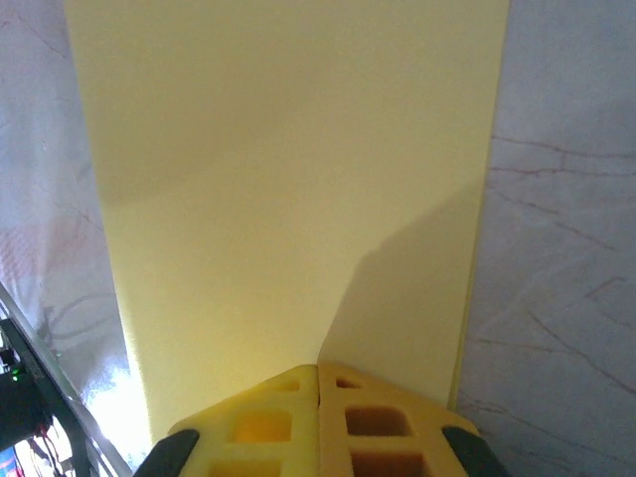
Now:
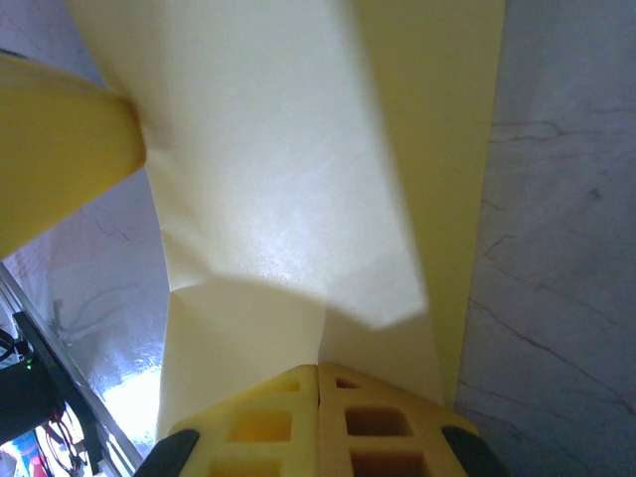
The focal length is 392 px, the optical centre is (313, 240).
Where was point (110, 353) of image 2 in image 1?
[105, 366]
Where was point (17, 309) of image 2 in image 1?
[3, 316]
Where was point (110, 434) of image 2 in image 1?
[101, 452]
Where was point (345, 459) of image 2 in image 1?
on the gripper
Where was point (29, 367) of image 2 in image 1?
[15, 378]
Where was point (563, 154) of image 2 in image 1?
out of view
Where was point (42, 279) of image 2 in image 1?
[33, 284]
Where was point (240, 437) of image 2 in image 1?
on the gripper
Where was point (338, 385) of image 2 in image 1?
on the gripper
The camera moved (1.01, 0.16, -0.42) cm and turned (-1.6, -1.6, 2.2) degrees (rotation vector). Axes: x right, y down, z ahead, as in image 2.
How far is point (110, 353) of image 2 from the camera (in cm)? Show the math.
In image 1: (105, 366)
Lens distortion: small
Corrected for the turn = (105, 366) rotated by (1.6, 1.6, -2.2) degrees = (125, 360)
Parallax in x = 125 − 110 = 15 px
Pixels from centre = 125 − 313 = -188 px
Depth = (focal length × move right − pixels from centre × move ahead) / parallax = (392 × 1.01 − (-188) × (-0.42)) / 15 = (395.92 − 78.96) / 15 = 316.96 / 15 = 21.1 cm
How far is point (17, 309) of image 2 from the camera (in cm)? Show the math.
In image 1: (3, 316)
Lens distortion: small
Corrected for the turn = (3, 316) rotated by (1.6, 1.6, -2.2) degrees = (25, 315)
Parallax in x = 25 − 17 = 8 px, too small to triangulate
Depth ≈ 43.7 cm
